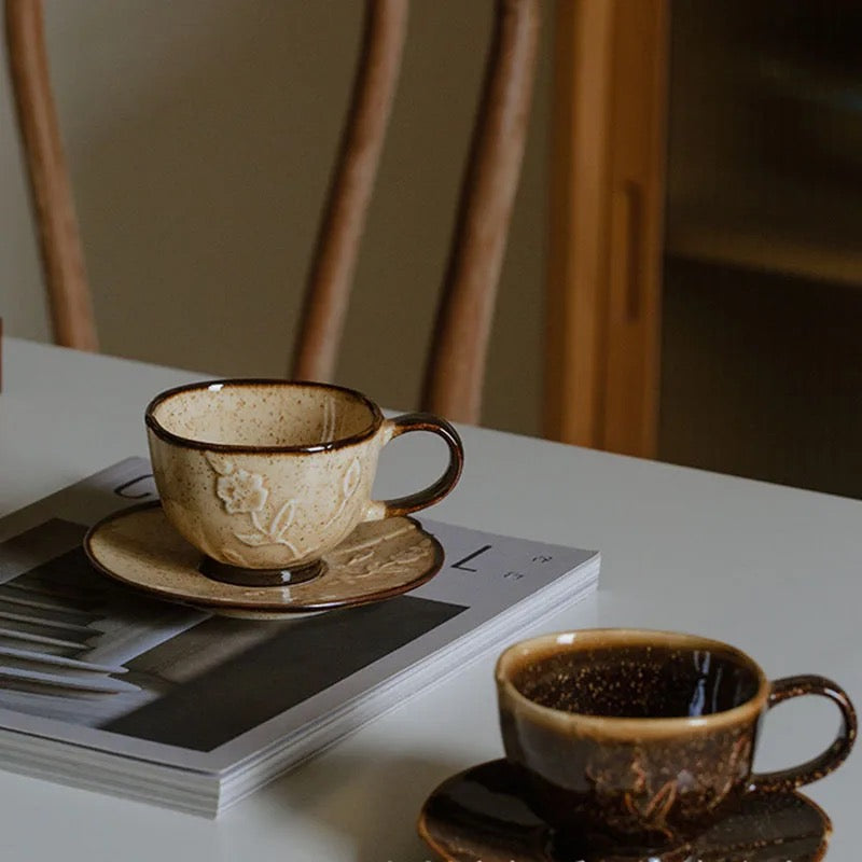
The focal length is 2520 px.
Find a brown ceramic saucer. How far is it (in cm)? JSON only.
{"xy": [339, 583], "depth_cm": 105.4}
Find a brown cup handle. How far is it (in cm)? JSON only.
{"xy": [830, 753], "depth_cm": 86.2}
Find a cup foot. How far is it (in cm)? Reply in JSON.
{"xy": [261, 573], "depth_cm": 105.4}
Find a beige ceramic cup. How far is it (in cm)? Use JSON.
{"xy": [277, 472], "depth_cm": 102.1}
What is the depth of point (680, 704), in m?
0.883
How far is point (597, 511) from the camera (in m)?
1.262
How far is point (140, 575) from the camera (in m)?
1.041
